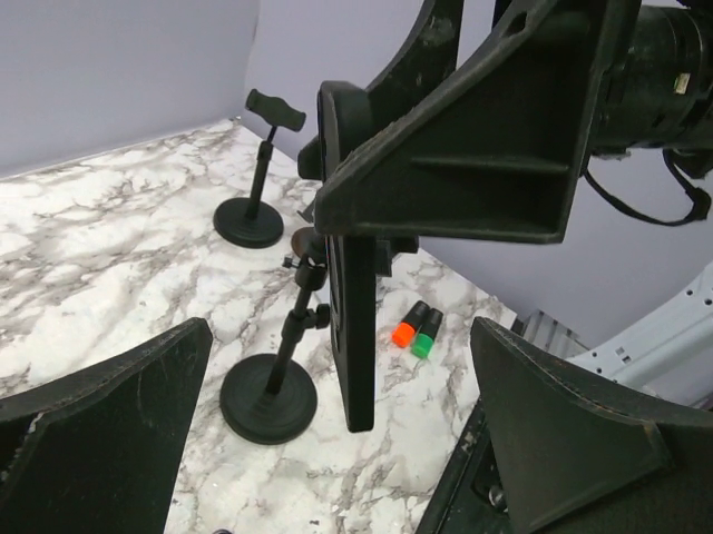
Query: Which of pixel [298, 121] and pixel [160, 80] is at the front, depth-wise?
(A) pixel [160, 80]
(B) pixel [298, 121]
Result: B
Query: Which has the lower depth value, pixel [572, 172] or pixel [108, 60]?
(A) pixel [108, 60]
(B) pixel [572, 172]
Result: B
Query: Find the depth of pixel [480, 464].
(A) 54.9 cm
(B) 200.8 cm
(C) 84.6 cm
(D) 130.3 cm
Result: A
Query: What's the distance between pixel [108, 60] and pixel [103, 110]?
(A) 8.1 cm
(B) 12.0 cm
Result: A
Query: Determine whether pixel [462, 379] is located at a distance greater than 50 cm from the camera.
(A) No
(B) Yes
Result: B
